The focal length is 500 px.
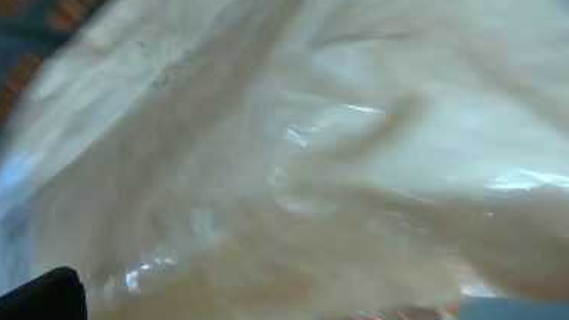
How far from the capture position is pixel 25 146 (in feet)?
0.574

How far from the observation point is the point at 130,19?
165 millimetres

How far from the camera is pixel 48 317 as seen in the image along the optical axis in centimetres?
9.3

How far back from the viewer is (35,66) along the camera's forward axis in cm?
15.7

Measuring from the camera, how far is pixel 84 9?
0.154 m

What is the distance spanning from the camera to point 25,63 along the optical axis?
152mm

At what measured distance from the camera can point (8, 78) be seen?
0.497 ft

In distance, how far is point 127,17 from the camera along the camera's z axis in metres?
0.164
